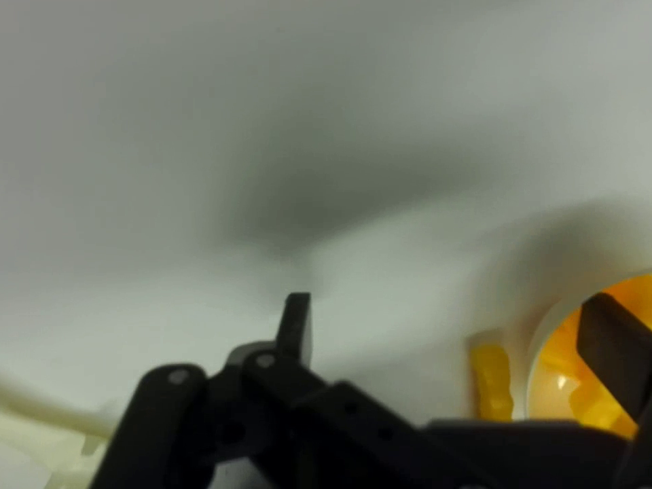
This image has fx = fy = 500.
Between point (x=459, y=264) and the table at (x=413, y=272), what's the distance? -> I get 1.6 cm.
camera to the table at (x=413, y=272) distance pls -> 17.3 cm, roughly.
Point (x=72, y=87) closer than point (x=171, y=398)? Answer yes or no. -> no
Quick check: how far is point (x=225, y=135) from point (x=171, y=398)? -> Roughly 8.2 cm in a straight line.
